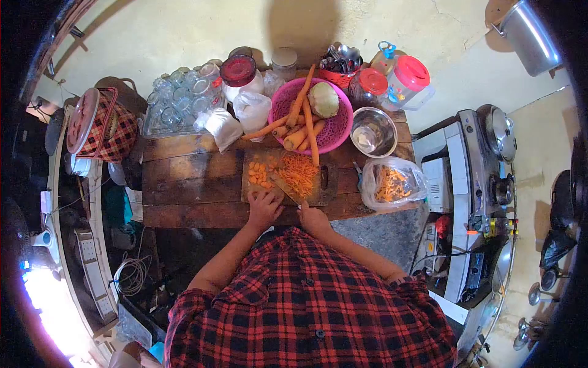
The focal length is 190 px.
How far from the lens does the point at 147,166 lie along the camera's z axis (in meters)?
0.594

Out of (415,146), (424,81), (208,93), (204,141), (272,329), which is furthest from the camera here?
(415,146)

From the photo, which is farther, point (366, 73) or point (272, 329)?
point (366, 73)

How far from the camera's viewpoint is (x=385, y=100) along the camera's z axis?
0.609 metres

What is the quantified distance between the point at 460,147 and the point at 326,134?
3.544 ft

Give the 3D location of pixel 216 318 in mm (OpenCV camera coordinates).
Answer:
(-98, 167, 166)

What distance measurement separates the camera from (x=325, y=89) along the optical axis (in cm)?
52.3

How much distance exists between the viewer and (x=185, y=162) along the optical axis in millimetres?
598

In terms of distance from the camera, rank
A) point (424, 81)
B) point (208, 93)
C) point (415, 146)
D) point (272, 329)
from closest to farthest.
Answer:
1. point (272, 329)
2. point (424, 81)
3. point (208, 93)
4. point (415, 146)

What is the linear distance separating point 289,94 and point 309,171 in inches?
10.74

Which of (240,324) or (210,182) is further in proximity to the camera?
(210,182)

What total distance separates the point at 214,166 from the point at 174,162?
183 millimetres

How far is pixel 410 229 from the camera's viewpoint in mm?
1486

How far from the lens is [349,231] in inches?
54.95

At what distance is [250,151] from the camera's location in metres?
0.604

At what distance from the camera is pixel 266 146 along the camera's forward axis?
602 millimetres

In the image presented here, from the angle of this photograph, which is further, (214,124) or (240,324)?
(214,124)

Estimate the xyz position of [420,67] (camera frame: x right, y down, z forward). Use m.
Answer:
(0.404, -0.366, 0.441)

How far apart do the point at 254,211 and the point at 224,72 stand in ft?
1.322

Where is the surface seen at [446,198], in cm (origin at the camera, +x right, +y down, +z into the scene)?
(125.1, 15.8, 122.2)

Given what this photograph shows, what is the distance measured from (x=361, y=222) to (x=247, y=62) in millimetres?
1354

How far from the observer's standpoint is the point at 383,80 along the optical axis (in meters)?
0.531

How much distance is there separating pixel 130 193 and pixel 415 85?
74.43 inches
